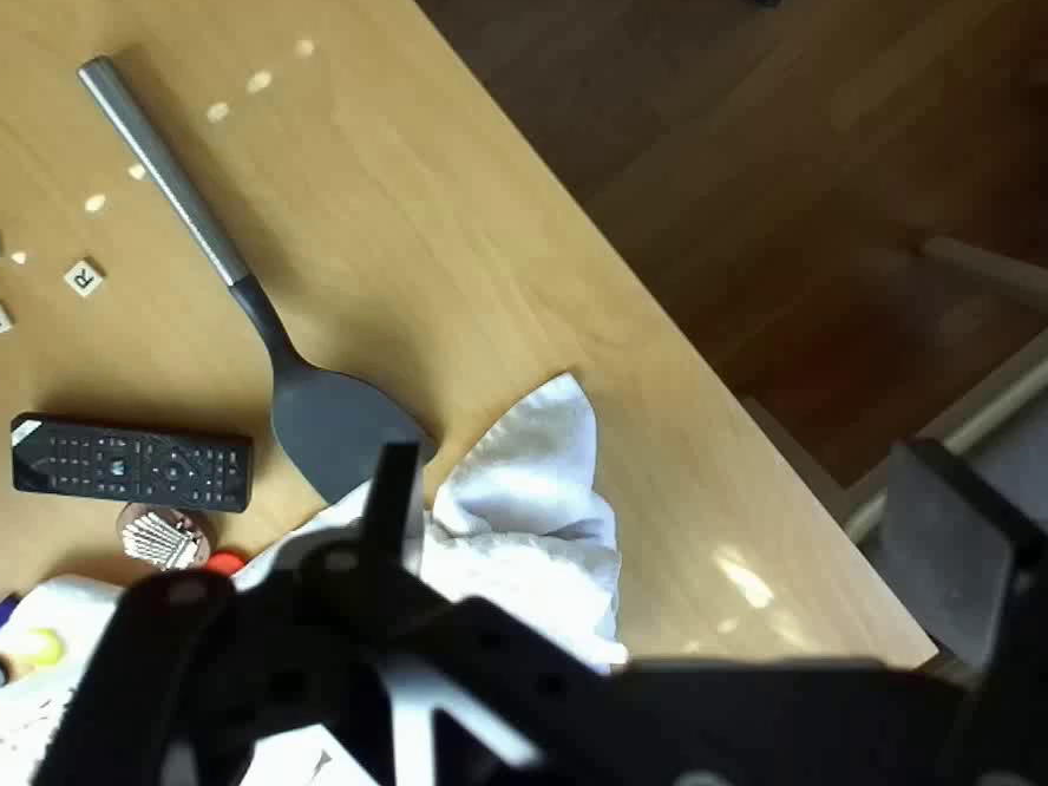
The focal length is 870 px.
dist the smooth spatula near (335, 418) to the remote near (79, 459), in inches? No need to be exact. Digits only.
7
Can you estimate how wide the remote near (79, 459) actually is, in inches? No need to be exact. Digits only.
2
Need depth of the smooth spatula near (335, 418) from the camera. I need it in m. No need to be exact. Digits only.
0.59
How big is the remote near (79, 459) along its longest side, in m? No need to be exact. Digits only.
0.16
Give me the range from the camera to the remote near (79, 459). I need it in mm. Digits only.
592
